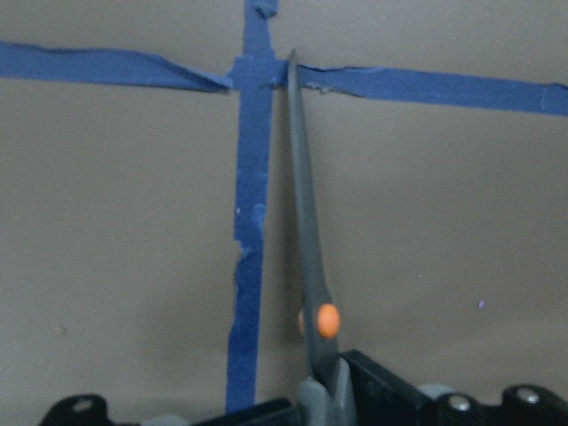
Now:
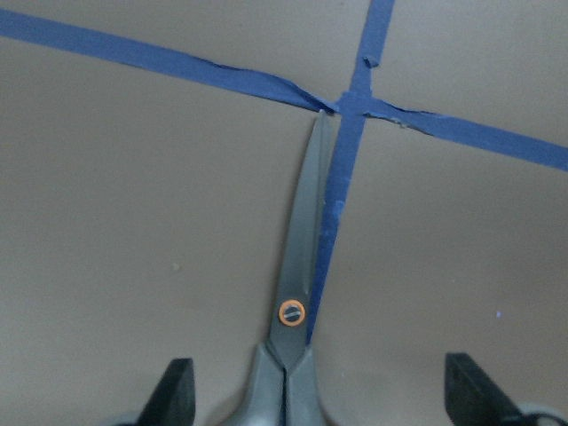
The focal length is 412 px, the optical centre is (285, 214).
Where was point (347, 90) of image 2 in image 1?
[240, 54]
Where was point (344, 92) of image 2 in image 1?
[237, 58]
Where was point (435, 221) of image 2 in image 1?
[386, 207]
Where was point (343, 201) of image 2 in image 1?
[263, 204]
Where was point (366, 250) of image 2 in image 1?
[304, 260]
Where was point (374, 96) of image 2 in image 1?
[278, 57]
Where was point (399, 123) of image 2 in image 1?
[319, 89]
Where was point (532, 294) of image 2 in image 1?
[519, 272]
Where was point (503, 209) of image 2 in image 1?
[470, 177]
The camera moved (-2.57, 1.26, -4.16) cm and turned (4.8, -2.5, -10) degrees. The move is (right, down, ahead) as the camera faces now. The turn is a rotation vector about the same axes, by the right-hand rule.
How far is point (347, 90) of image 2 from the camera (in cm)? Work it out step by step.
Same point in image 1: (240, 54)
Lens distortion: small
Without the rotation = (240, 54) rotated by (-4.8, 2.5, 10) degrees = (284, 89)
Disparity in x = 284 - 347 = -63 px
Pixels from centre = 284 - 285 = -1 px
Depth = (focal length · move right - pixels from centre · move ahead) / disparity = (412 · (-2.57) - (-1) · (-4.16)) / (-63) = (-1058.84 - 4.16) / (-63) = -1063 / (-63) = 16.9 cm
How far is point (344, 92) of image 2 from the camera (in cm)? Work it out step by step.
Same point in image 1: (237, 58)
Lens distortion: small
Without the rotation = (237, 58) rotated by (-4.8, 2.5, 10) degrees = (280, 92)
Disparity in x = 280 - 344 = -64 px
Pixels from centre = 280 - 285 = -5 px
Depth = (focal length · move right - pixels from centre · move ahead) / disparity = (412 · (-2.57) - (-5) · (-4.16)) / (-64) = (-1058.84 - 20.8) / (-64) = -1079.64 / (-64) = 16.9 cm
